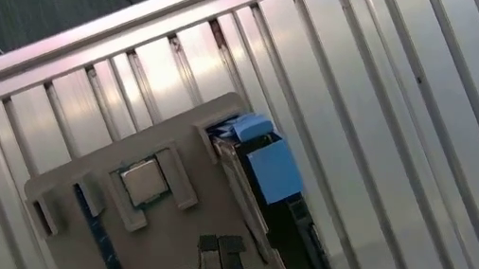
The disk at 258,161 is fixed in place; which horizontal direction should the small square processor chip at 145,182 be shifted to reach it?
Right.
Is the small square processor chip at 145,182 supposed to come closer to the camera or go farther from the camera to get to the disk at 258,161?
Closer.
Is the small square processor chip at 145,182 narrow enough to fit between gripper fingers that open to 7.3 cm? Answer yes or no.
Yes.
